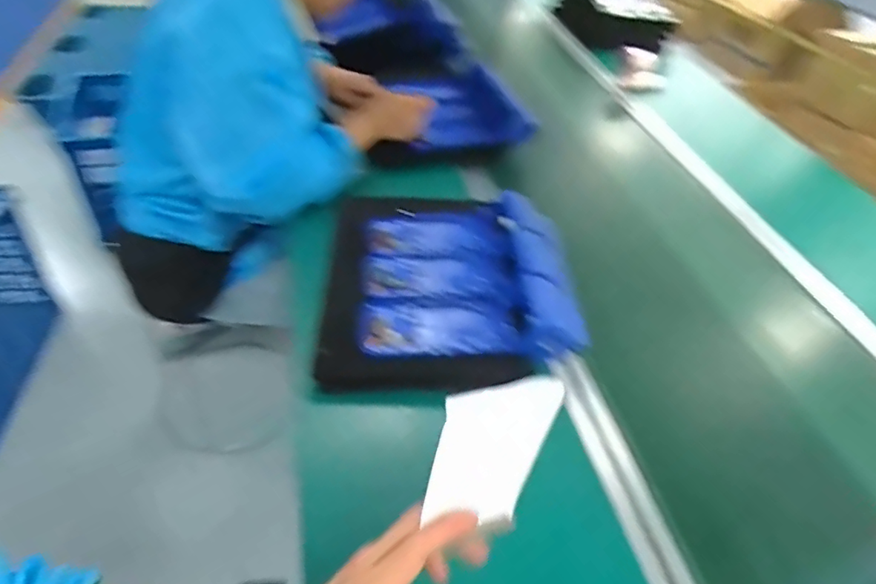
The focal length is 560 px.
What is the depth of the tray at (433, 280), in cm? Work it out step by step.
Endpoints: (317, 333), (588, 333)
Real size: about 35.0 cm
Size in the image = 588 - 317 = 271 px
Depth = focal length * real size / size in the image = 560 * 35.0 / 271 = 72.3 cm
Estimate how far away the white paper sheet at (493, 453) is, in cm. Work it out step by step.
Endpoints: (527, 377), (493, 532)
Real size: about 9.9 cm
Size in the image = sqrt((527 - 493)^2 + (532 - 377)^2) = 159 px
Depth = focal length * real size / size in the image = 560 * 9.9 / 159 = 34.9 cm
